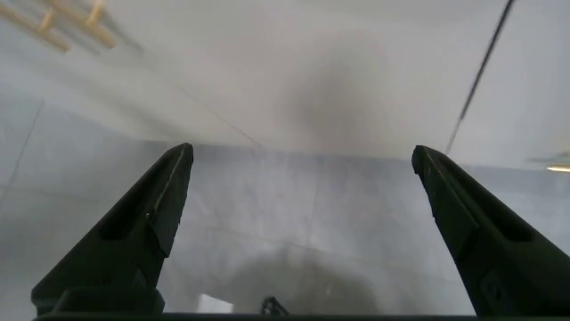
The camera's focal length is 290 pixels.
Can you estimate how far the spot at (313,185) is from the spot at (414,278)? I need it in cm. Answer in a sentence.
It comes to 29.5 cm.

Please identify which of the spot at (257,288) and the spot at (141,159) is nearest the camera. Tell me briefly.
The spot at (257,288).

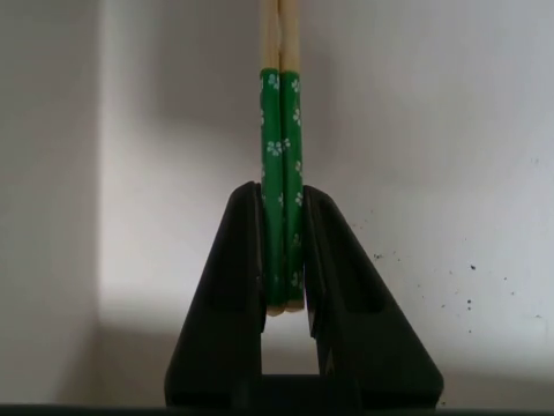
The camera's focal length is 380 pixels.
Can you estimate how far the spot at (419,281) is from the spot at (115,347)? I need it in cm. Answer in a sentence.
It comes to 15.9 cm.

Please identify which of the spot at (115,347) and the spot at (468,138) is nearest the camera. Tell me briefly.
The spot at (468,138).

